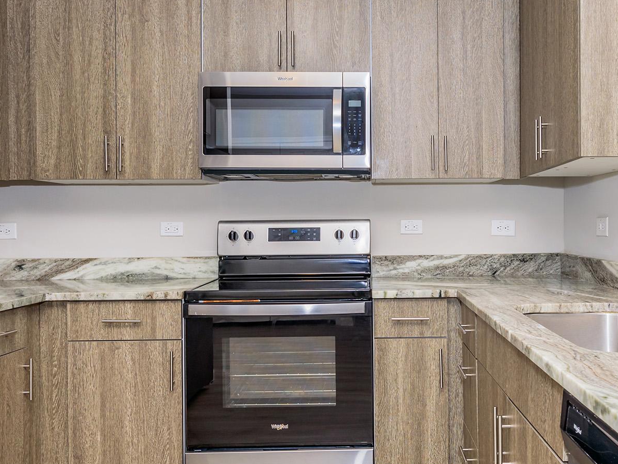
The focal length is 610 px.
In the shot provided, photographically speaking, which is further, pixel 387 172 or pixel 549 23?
pixel 387 172

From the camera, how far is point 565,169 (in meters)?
2.28

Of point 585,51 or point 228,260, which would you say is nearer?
point 585,51

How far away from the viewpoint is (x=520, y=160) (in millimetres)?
2629

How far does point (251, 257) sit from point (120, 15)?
1.19 metres

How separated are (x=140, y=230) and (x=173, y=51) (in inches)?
34.8

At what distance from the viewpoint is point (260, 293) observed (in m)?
2.42

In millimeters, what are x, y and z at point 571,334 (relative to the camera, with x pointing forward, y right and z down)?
(1850, 827, 323)

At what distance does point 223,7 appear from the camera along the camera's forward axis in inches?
106

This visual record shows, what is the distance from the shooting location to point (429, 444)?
7.89 ft

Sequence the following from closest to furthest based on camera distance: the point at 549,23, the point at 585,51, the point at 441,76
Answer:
the point at 585,51, the point at 549,23, the point at 441,76

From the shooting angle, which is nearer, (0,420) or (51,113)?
(0,420)

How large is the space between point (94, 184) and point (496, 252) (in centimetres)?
201

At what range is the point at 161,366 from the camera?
246 centimetres

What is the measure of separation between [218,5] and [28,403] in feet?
5.89

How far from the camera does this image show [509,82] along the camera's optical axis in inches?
104

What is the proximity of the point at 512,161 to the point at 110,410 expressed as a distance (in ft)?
6.50

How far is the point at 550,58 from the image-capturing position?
2169 mm

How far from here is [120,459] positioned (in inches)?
97.4

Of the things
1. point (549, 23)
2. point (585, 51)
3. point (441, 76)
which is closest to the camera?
point (585, 51)

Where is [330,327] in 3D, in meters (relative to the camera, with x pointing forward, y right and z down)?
(2.40, 0.09, 0.38)

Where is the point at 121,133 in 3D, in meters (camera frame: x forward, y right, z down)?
(2.72, -0.80, -0.42)

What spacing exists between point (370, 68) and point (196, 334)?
1.34 metres
